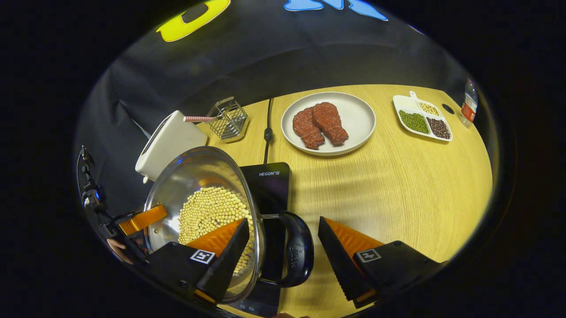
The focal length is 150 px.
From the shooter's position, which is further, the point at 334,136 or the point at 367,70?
the point at 367,70

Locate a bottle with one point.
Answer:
(469, 104)

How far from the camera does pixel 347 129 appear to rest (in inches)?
10.65

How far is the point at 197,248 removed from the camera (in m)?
0.074

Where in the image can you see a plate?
(358, 110)

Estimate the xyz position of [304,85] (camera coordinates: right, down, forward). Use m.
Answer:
(0.069, -0.286, 0.401)

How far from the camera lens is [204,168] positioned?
0.211 metres

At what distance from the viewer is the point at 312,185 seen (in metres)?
0.240

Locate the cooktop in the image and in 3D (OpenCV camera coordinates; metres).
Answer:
[274, 185], at (-0.014, 0.039, 0.209)

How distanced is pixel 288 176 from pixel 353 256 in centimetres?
15.9

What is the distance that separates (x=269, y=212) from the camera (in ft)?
0.610

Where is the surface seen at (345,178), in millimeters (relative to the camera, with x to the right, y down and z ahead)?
(106, 31, 226)

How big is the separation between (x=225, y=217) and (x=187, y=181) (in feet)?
0.394

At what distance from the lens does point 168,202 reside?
8.23 inches

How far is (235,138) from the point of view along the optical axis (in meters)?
0.358

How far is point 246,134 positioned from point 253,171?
0.178 metres

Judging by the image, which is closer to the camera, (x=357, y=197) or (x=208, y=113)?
(x=357, y=197)

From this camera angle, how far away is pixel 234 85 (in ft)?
1.353

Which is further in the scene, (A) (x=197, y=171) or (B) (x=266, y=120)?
(B) (x=266, y=120)

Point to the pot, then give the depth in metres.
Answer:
(190, 176), 0.224 metres

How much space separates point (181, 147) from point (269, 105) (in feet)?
0.973

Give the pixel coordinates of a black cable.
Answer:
(268, 130)
